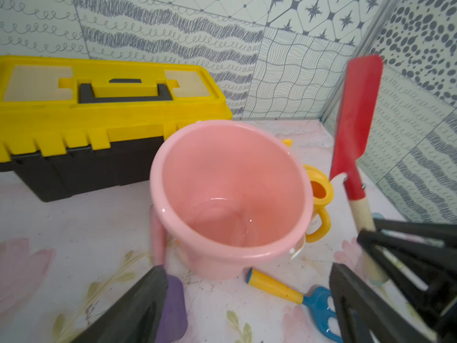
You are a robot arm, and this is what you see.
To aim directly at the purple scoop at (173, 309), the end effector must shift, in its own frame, down.
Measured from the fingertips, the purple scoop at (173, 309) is 26.6cm away.
